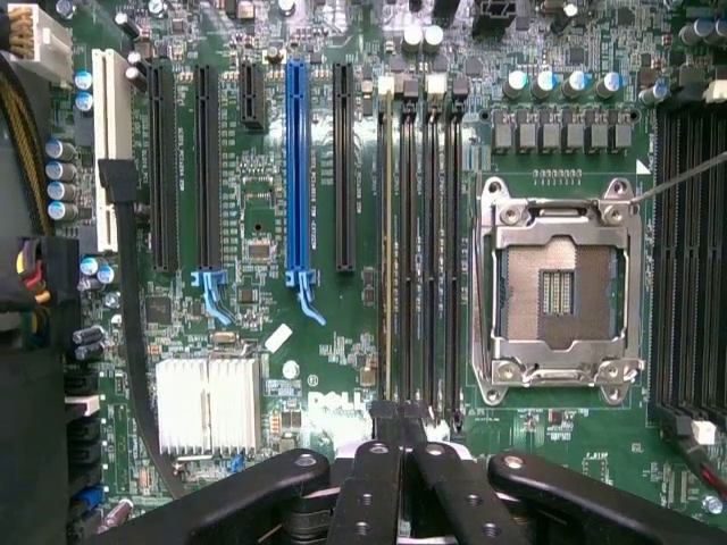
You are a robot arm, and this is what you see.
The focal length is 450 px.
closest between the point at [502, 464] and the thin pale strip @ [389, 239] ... the point at [502, 464]
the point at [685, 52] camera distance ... 0.198 meters
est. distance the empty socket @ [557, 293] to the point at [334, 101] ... 0.131 meters
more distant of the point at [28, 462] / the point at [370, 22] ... the point at [370, 22]
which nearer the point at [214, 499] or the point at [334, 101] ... the point at [214, 499]
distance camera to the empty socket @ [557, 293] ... 0.200 meters
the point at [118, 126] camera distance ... 0.192 meters
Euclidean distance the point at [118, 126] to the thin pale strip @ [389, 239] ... 0.128 meters
